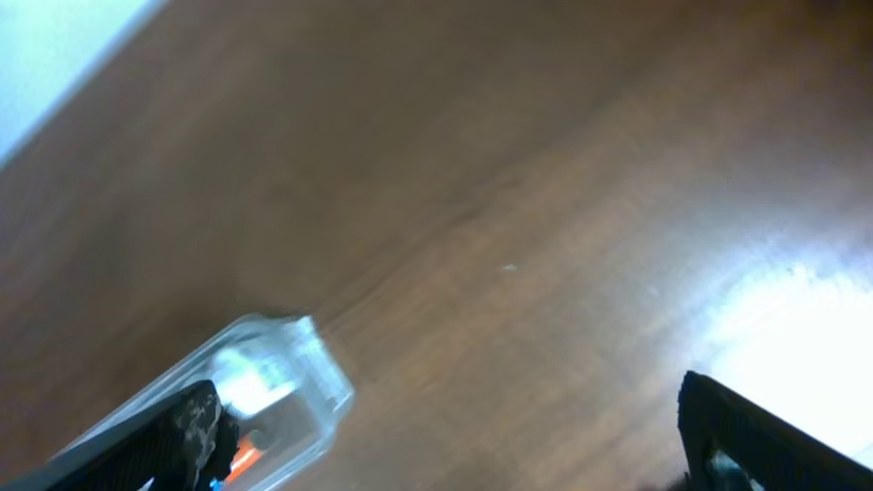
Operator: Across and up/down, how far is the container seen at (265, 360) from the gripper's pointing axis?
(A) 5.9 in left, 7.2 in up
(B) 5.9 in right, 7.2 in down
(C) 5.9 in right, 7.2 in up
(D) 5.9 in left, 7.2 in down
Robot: D
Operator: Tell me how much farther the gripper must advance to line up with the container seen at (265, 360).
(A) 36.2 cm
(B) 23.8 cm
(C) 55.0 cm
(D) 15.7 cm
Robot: B
